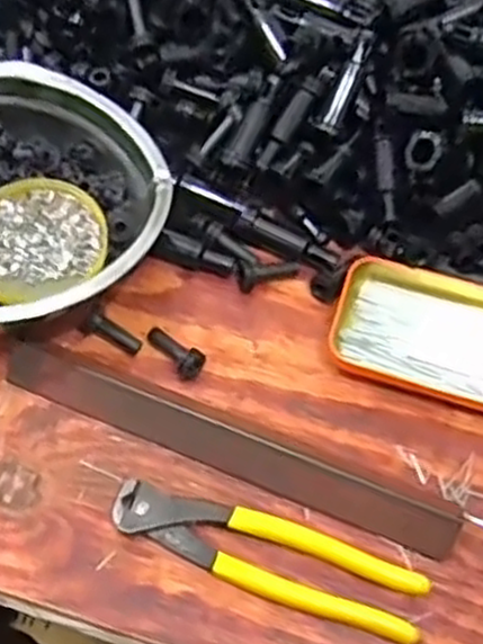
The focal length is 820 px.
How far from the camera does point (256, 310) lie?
524 mm

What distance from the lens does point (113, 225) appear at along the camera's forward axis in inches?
19.76

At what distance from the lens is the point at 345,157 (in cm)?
55.1

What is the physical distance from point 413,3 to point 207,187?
0.20m

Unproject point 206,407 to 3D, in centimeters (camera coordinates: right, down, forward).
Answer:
(-2.1, 5.1, 48.8)

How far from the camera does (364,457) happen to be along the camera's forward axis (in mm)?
476

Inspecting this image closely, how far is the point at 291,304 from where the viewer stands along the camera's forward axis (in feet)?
1.73

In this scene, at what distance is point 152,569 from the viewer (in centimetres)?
42.9

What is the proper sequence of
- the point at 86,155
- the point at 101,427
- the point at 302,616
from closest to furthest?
the point at 302,616 < the point at 101,427 < the point at 86,155

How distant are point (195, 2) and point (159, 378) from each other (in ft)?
0.85

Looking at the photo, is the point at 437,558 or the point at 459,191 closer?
the point at 437,558

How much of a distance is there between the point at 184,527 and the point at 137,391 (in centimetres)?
9.0

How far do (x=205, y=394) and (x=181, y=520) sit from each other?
84 millimetres

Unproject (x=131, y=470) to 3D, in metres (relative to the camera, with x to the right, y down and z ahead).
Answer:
(-0.063, 0.085, 0.461)

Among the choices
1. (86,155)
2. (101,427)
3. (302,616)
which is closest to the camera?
(302,616)

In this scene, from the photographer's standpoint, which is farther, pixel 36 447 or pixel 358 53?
pixel 358 53

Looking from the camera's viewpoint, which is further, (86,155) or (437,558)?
(86,155)

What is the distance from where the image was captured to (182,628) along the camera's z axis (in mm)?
414

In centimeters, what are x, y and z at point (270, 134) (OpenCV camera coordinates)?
(1.6, -11.9, 55.1)

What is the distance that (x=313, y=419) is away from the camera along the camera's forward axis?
48.7cm

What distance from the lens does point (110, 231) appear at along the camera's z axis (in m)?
0.50

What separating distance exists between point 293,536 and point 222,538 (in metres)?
0.04

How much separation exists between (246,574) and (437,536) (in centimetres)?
10.6
